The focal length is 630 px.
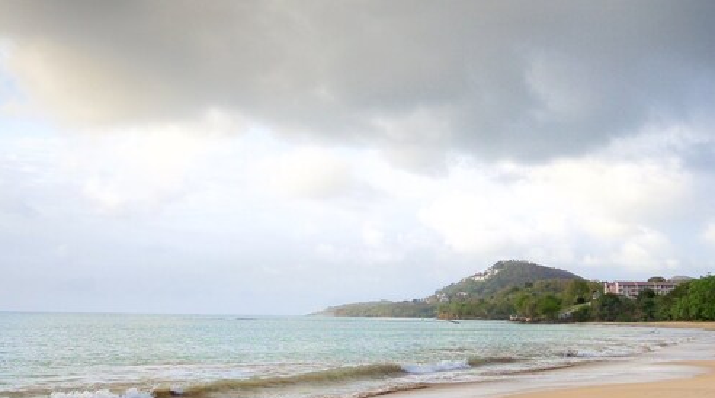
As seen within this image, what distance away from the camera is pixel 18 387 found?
837 inches

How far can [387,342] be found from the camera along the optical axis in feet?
181

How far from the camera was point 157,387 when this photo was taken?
20352 millimetres

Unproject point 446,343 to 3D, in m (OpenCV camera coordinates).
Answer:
(7.78, 12.31, 51.78)

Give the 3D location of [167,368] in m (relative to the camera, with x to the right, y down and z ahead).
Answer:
(-7.56, 7.27, 28.35)

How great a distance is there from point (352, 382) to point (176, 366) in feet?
31.5

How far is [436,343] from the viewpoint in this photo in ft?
170

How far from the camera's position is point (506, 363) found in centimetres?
3133

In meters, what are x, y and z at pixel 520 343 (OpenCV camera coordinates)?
(14.07, 12.43, 51.08)

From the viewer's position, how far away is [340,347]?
45879 millimetres

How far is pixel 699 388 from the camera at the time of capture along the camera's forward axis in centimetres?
1578

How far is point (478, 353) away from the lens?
3827 centimetres

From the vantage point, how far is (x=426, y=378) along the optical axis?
25.0m
